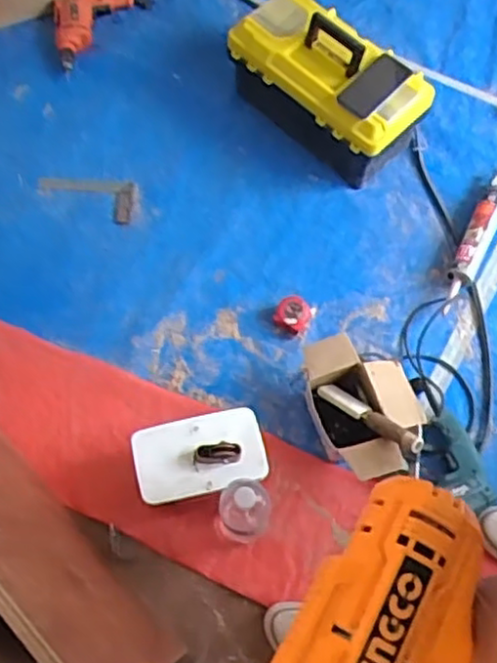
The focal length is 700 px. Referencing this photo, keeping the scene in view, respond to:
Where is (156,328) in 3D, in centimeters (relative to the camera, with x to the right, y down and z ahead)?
(-17.5, -0.5, 133.9)

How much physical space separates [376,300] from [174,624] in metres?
0.709

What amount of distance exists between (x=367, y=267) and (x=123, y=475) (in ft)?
2.060

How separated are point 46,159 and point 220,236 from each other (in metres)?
0.390

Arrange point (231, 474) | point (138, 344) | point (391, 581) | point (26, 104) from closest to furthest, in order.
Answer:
point (391, 581), point (231, 474), point (138, 344), point (26, 104)

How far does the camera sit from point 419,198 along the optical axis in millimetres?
1484

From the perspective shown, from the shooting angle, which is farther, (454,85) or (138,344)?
(454,85)

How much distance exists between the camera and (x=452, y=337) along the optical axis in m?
1.352

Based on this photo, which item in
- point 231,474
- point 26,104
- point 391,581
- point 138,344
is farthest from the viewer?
point 26,104

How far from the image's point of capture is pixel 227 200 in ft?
4.755

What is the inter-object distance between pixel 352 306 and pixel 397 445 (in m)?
0.323

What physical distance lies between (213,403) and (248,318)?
0.187 m

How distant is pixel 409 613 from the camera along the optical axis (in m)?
0.273

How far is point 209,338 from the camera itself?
1343 millimetres

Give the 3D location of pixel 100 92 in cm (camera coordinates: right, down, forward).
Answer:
(-31.3, -50.3, 150.4)

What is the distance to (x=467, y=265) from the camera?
137.8cm

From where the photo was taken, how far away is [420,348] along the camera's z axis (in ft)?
4.366

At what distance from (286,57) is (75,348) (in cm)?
67.7

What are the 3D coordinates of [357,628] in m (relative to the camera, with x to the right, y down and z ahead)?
(0.044, 0.118, 0.274)

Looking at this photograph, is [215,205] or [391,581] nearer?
[391,581]

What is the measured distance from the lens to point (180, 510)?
1206 millimetres

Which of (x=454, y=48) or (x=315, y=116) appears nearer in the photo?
(x=315, y=116)

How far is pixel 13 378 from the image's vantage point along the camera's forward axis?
126.6 centimetres
